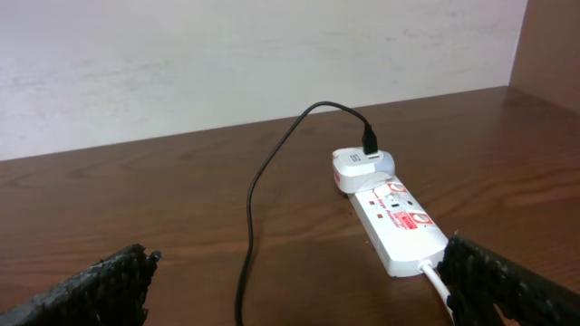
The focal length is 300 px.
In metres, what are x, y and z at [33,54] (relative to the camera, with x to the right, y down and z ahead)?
(-0.441, -0.186, 0.508)

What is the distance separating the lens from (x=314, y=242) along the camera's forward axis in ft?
1.06

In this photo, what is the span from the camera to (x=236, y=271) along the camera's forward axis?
30.1 cm

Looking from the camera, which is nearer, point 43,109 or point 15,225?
point 15,225

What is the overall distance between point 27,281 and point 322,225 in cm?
33.2

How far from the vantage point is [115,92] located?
1.826ft

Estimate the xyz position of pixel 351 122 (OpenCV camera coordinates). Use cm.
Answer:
(12.4, -7.5, 57.1)

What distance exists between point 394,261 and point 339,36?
0.44m

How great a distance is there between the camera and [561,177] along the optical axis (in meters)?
0.37

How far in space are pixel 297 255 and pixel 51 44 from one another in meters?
0.55

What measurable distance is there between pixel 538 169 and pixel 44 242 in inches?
25.57

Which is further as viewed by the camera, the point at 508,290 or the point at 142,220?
the point at 142,220

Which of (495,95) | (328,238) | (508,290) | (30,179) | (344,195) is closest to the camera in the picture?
(508,290)

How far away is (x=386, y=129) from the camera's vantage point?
0.53 meters

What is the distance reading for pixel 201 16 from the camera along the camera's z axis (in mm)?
513

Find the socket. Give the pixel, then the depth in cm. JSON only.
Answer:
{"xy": [394, 222], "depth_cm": 29.8}

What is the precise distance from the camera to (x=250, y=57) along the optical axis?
21.92 inches

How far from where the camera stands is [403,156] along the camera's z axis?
451 mm
